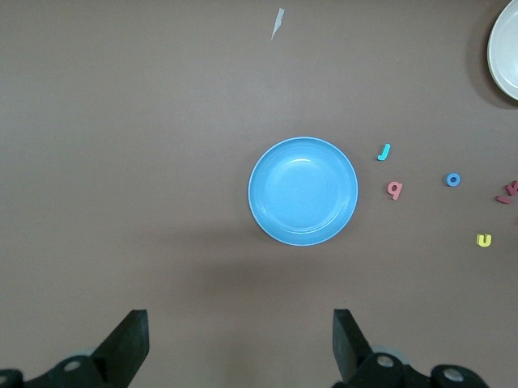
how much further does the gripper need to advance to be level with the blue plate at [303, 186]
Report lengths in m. Approx. 0.425 meters.
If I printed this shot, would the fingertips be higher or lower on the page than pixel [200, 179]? Lower.
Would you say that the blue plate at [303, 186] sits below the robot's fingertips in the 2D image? No.
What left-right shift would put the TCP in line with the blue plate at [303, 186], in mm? Right: 87 millimeters.
